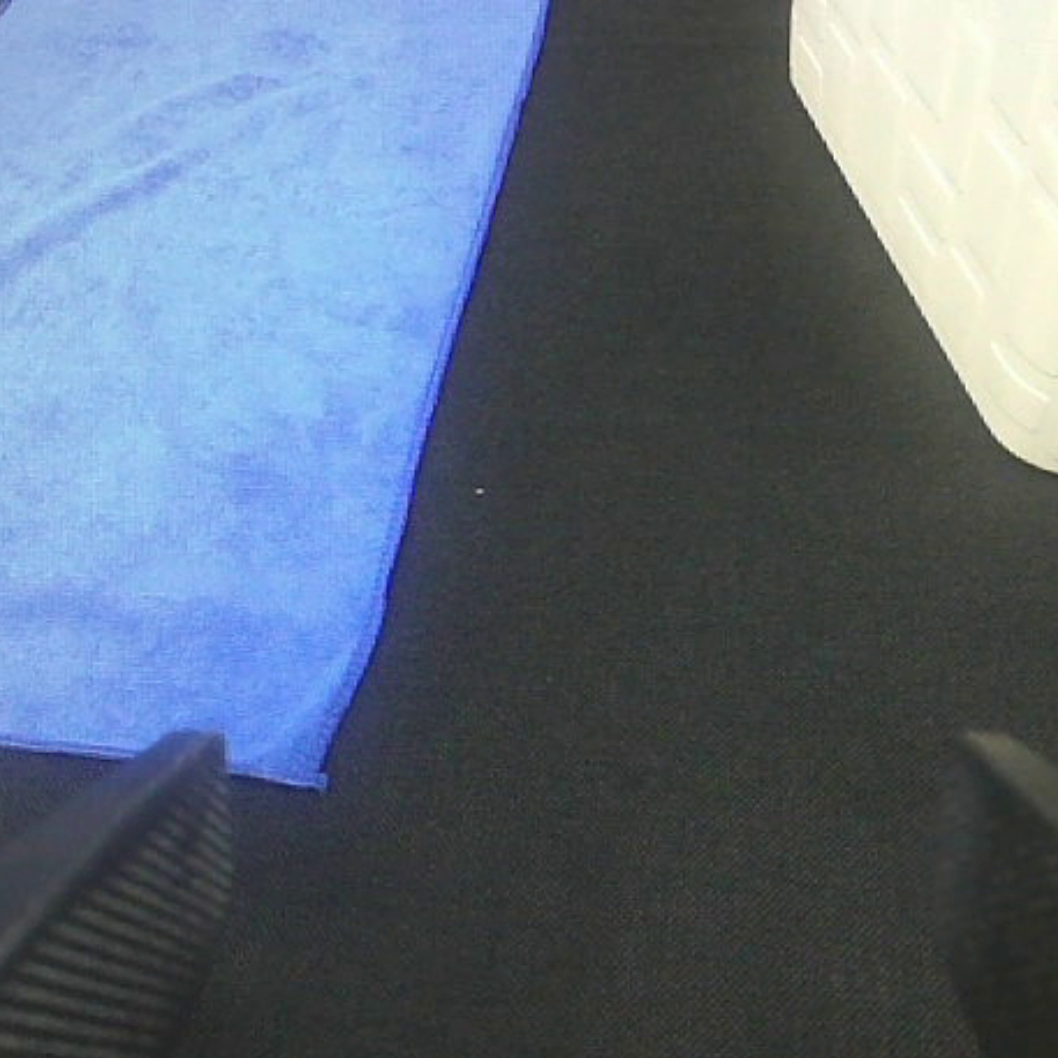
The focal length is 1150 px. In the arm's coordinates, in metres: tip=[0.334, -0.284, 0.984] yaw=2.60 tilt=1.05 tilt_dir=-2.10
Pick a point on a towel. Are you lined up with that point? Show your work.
Towel: pixel (167, 394)
Going straight down, the gripper lands: below the picture
Error right in the picture ~ -0.177 m
Error up in the picture ~ 0.306 m
Picture right, in the arm's axes = (cos(yaw), sin(yaw)) = (cos(2.60), sin(2.60)) = (-0.857, 0.516)
Picture up, in the arm's axes = (-sin(yaw), cos(yaw)) = (-0.516, -0.857)
Move = error right * picture right + error up * picture up = -0.177 * (-0.857, 0.516) + 0.306 * (-0.516, -0.857) = (-0.006, -0.354) m
Goal = tip + move = (0.334, -0.284) + (-0.006, -0.354) = (0.328, -0.638) m
Distance to move = sqrt((-0.006)**2 + (-0.354)**2) = 0.354 m
Lined up (within 0.02 m)? 0.354 >= 0.02, so no
